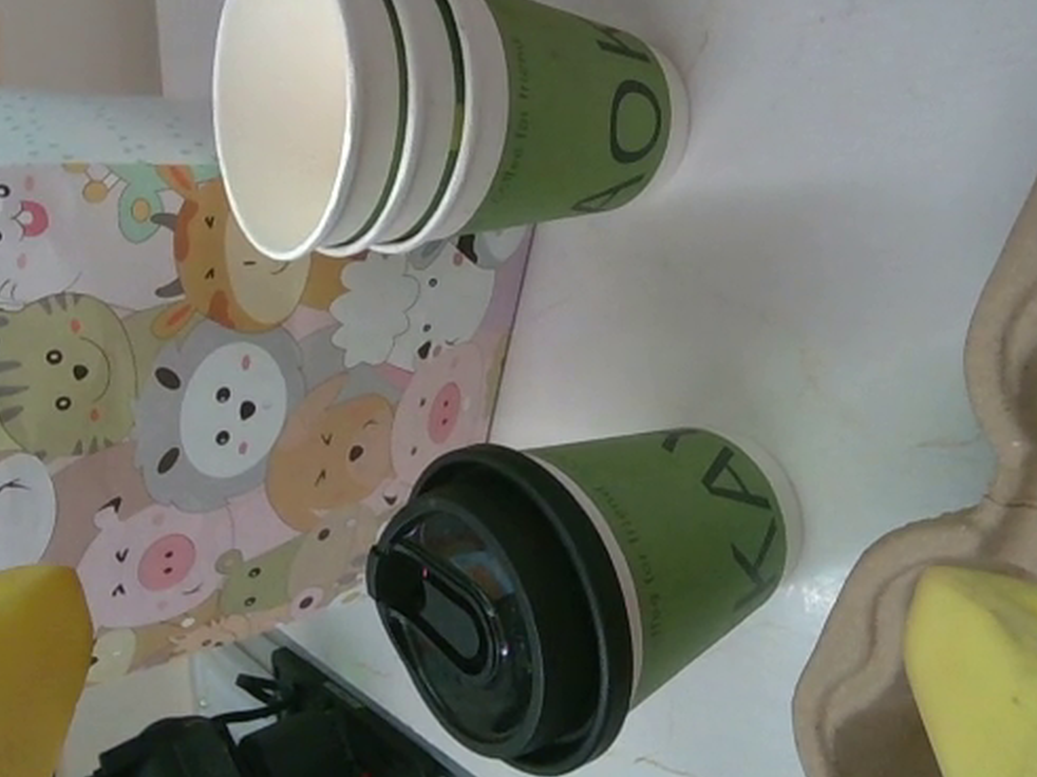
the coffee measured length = 12.2 centimeters
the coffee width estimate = 8.1 centimeters
